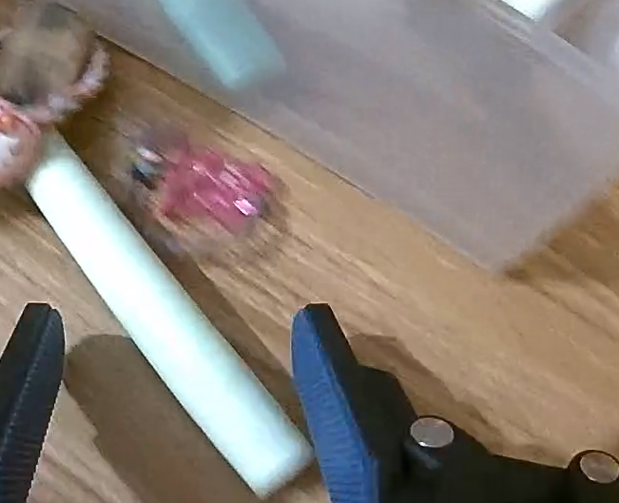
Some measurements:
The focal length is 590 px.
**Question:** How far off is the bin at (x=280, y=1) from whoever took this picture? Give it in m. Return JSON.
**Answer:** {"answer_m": 0.123}

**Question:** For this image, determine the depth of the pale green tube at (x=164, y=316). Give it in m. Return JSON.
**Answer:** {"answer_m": 0.121}

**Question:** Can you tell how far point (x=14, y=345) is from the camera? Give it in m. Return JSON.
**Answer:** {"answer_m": 0.091}

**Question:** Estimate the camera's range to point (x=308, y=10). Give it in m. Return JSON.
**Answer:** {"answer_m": 0.121}

